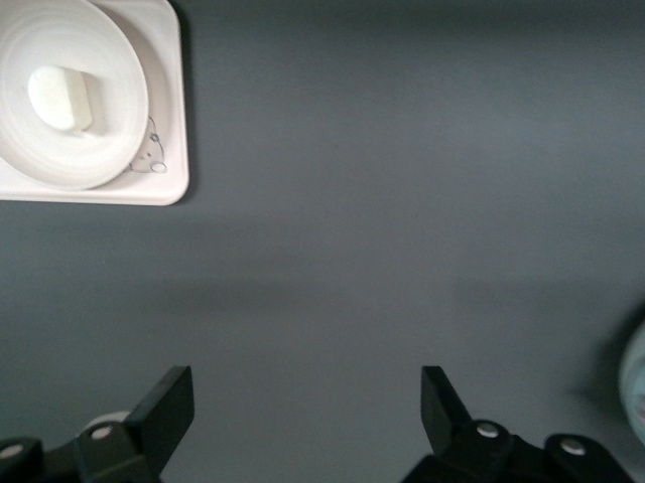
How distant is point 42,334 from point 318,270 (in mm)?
382

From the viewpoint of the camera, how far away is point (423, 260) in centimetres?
46.3

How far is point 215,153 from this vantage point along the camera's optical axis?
1.447ft

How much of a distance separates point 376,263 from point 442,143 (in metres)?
0.15

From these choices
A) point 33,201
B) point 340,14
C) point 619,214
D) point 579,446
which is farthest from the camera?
point 33,201

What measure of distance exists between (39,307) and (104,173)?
8.18 inches

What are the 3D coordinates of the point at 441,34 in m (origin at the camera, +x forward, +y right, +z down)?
(0.398, 0.120, -0.215)

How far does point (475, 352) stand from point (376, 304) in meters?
0.14

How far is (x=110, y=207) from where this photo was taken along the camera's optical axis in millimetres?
464

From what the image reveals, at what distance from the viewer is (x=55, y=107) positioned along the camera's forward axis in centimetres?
39.5

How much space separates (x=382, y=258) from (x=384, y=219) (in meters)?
0.05

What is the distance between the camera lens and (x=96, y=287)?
49.3cm

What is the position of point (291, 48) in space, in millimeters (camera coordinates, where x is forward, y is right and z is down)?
(408, -35, -205)

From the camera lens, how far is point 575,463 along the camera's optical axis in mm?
90

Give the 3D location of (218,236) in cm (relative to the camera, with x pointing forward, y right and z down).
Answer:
(46.7, -12.8, -0.7)

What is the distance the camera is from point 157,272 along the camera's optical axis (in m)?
0.48

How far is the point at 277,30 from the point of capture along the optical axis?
0.41 metres

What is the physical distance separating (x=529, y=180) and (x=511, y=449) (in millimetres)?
400

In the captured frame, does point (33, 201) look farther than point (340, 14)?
Yes

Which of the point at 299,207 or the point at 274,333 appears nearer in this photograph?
the point at 299,207

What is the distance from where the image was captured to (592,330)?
0.48 m

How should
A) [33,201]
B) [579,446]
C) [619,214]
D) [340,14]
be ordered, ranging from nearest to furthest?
1. [579,446]
2. [340,14]
3. [619,214]
4. [33,201]

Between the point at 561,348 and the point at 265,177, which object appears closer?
the point at 265,177
